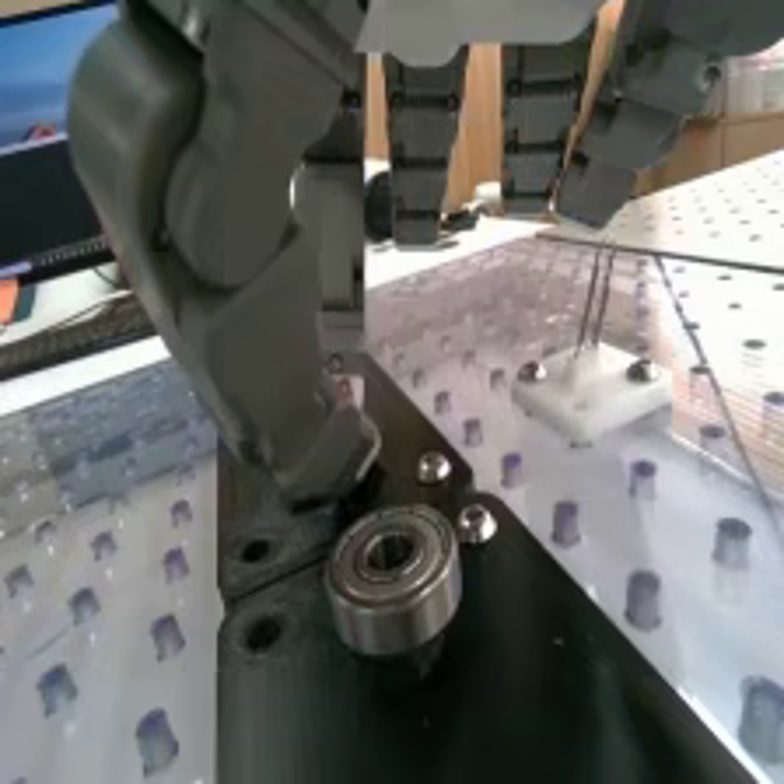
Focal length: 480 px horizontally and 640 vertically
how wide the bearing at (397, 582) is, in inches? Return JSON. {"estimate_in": 0.9}
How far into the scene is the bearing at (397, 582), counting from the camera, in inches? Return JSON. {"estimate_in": 3.1}
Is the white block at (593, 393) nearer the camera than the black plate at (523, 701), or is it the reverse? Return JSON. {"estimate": "black plate"}
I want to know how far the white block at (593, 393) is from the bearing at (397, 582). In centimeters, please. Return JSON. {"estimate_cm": 9.9}
